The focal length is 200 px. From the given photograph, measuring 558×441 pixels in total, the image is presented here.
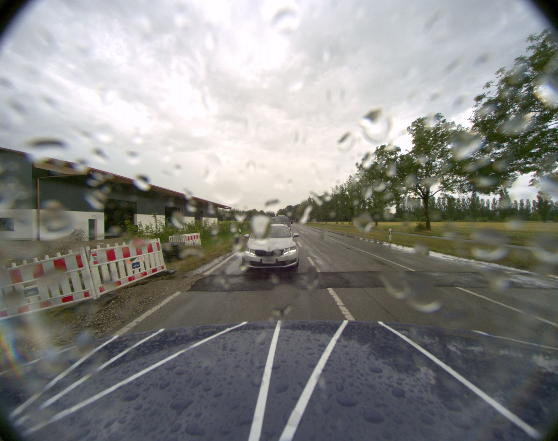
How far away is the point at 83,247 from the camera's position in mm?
11237

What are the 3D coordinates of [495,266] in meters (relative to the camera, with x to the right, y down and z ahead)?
(7.58, 1.53, 6.89)

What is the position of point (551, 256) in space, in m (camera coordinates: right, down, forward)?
(12.06, 1.48, 8.69)

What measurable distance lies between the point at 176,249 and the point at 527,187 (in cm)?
2371

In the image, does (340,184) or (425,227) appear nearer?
(425,227)

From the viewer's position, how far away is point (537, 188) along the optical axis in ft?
45.5

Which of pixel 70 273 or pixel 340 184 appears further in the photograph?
pixel 340 184

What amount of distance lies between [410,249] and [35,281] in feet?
47.4

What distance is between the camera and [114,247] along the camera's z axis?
1616 cm

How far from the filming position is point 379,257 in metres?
8.42

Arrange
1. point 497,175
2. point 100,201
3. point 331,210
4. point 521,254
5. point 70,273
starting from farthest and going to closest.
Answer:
point 331,210
point 100,201
point 497,175
point 521,254
point 70,273

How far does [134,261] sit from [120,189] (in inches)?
1246

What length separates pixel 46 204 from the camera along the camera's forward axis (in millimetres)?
19699

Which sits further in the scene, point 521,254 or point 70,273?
point 521,254

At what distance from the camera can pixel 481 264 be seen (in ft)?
23.9

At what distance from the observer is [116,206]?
54.2m

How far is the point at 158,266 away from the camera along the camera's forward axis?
19.2 feet

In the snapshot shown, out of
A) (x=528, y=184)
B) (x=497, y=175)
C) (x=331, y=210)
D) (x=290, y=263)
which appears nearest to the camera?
(x=290, y=263)

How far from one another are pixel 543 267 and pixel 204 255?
532 inches

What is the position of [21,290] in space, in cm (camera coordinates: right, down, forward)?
(-467, 122, 354)

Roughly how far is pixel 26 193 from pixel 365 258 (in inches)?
1179

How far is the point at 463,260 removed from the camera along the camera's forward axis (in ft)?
26.3

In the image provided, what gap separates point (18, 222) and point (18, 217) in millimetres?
496
